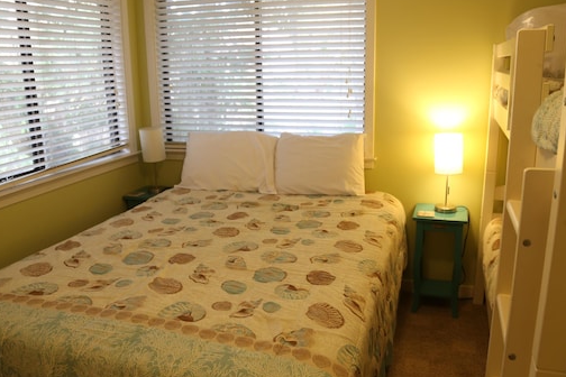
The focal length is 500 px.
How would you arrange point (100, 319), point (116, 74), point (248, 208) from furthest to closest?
point (116, 74), point (248, 208), point (100, 319)

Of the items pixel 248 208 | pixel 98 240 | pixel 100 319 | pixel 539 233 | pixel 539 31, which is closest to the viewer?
pixel 539 233

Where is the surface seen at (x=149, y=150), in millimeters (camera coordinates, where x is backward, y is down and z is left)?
(-3503, -264, 930)

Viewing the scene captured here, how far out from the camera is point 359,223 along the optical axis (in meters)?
2.65

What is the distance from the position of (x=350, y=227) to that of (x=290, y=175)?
28.2 inches

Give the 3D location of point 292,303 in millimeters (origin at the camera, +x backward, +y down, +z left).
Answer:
(-1821, 416, -35)

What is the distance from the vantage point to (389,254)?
2.43 metres

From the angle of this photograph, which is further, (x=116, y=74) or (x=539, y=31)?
(x=116, y=74)

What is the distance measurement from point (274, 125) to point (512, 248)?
2.20 meters

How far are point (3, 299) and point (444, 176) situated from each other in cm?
249

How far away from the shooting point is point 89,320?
174 centimetres

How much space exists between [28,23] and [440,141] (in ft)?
7.94

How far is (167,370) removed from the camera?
58.9 inches

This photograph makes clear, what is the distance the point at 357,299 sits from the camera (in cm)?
189

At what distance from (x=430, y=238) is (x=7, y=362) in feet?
8.09

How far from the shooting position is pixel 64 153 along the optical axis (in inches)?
121

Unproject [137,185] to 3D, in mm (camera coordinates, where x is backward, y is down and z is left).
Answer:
(-3767, -22, 1090)

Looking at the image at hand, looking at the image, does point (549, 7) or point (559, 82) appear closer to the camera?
point (559, 82)

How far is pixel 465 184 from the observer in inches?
124

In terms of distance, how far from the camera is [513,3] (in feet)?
9.29

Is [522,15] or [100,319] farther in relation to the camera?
[522,15]

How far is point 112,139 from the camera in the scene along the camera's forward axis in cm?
354

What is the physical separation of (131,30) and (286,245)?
2142 mm
